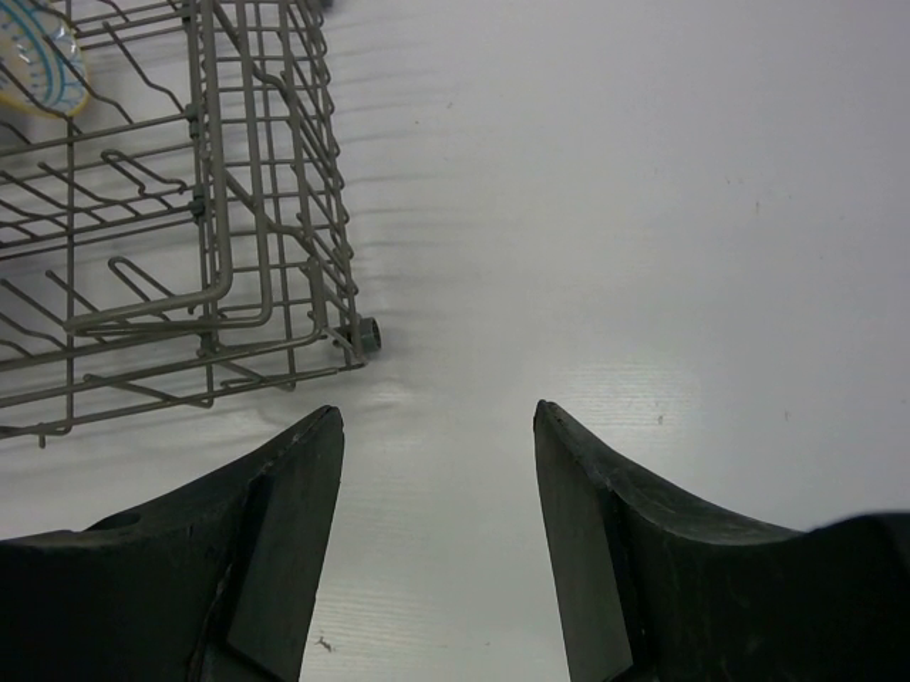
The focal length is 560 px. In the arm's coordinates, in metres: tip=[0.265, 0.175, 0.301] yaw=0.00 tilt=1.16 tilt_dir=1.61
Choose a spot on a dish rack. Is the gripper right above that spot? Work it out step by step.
Dish rack: pixel (175, 249)
Spot straight below the gripper: (486, 475)
Error right in the image ≈ -0.241 m
Error up in the image ≈ 0.175 m
Image right, in the arm's axes = (cos(yaw), sin(yaw)) = (cos(0.00), sin(0.00)) = (1.000, 0.000)
Image up, in the arm's axes = (-sin(yaw), cos(yaw)) = (0.000, 1.000)
Move = error right · image right + error up · image up = -0.241 · (1.000, 0.000) + 0.175 · (0.000, 1.000) = (-0.241, 0.175) m
New position = tip + move = (0.265, 0.175) + (-0.241, 0.175) = (0.024, 0.350) m
Length of the move = √((-0.241)² + 0.175²) = 0.298 m
Lined up (within 0.02 m)? 0.298 ≥ 0.02, so no
